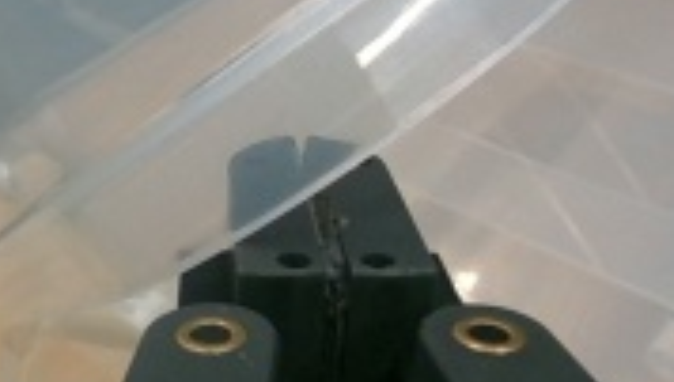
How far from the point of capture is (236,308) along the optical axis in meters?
0.082

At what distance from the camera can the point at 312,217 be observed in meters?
0.102

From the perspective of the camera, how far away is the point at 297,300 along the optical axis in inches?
3.44

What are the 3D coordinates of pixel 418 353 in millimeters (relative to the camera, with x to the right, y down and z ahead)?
(7, 15, 78)

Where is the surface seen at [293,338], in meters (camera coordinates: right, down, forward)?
(-0.005, 0.016, 0.088)

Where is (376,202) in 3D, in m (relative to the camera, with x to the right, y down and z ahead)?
(0.005, 0.002, 0.105)

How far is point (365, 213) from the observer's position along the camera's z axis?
10.1 cm

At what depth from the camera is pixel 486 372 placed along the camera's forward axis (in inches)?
2.87

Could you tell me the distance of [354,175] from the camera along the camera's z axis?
0.118 metres

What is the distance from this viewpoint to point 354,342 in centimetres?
8.8

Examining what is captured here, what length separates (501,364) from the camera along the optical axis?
7.4 centimetres

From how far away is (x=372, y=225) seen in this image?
0.323ft
